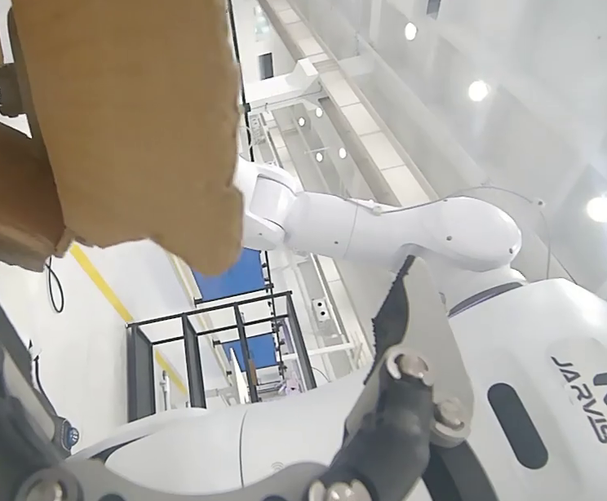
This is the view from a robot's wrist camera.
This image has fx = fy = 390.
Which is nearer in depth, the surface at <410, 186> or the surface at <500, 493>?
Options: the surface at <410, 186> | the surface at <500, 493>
the surface at <500, 493>
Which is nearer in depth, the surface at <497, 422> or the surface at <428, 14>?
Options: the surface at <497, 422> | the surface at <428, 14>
the surface at <497, 422>
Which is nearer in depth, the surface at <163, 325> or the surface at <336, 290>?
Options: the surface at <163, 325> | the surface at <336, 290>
the surface at <163, 325>
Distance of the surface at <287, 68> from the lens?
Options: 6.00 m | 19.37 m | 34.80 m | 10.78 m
6.00 m
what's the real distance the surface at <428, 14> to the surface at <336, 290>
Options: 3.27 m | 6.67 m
3.27 m
